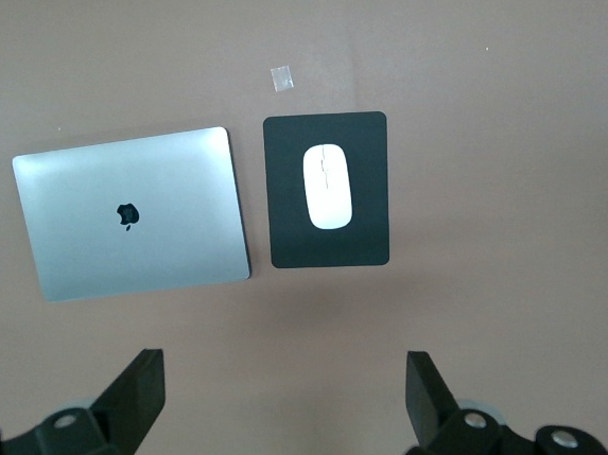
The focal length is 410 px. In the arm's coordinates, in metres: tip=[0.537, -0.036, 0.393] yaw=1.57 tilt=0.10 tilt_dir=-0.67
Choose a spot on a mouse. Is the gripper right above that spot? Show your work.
Mouse: at (326, 171)
Going straight down, the gripper lands at: (322, 202)
Offset right in the picture ≈ 0.006 m
Offset up in the picture ≈ 0.042 m
Picture right, in the arm's axes = (cos(yaw), sin(yaw)) = (cos(1.57), sin(1.57)) = (0.001, 1.000)
Picture up, in the arm's axes = (-sin(yaw), cos(yaw)) = (-1.000, 0.001)
Move = offset right * picture right + offset up * picture up = 0.006 * (0.001, 1.000) + 0.042 * (-1.000, 0.001) = (-0.042, 0.006) m
Goal = tip + move = (0.537, -0.036) + (-0.042, 0.006) = (0.495, -0.030) m
Distance to move = sqrt((-0.042)^2 + 0.006^2) = 0.042 m
Lined up (within 0.02 m)? 0.042 >= 0.02, so no
